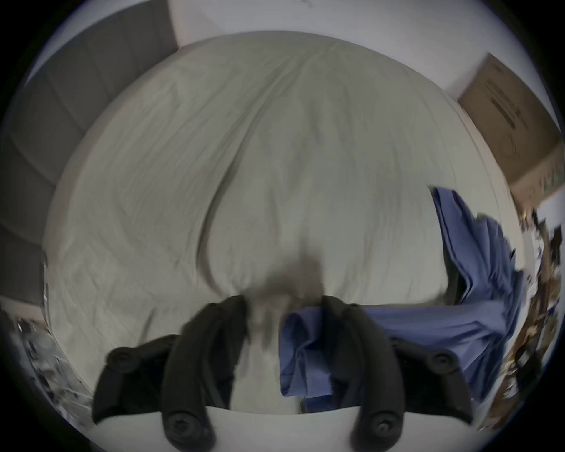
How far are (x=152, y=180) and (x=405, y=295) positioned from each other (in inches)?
9.68

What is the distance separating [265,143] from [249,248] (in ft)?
0.310

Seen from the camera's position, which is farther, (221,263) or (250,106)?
(250,106)

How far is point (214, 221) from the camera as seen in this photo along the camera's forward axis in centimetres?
11.6

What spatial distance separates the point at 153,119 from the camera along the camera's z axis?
15.5 centimetres

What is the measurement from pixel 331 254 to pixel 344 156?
9.1cm

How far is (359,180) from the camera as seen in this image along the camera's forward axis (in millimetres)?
131

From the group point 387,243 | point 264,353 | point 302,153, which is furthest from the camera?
point 302,153

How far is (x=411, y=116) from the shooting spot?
18.0 centimetres

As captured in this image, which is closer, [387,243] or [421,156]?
[387,243]

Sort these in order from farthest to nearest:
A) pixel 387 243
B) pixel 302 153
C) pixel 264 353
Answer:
pixel 302 153 → pixel 387 243 → pixel 264 353

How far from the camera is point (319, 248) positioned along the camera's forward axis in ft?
0.371

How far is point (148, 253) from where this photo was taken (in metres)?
0.106

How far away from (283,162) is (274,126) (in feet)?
0.157

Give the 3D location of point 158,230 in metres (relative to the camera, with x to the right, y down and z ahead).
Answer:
(-0.100, 0.003, 0.111)

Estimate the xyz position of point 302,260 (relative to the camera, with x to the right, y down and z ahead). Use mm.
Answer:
(13, 23, 110)

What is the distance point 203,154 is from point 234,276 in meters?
0.111

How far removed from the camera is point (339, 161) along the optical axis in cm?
13.6

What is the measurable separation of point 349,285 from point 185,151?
18.3 cm

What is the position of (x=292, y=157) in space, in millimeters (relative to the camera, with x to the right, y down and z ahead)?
(8, -59, 135)

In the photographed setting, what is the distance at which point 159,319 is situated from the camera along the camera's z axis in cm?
9.1

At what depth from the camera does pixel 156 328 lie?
3.49 inches

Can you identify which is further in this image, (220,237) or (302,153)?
(302,153)
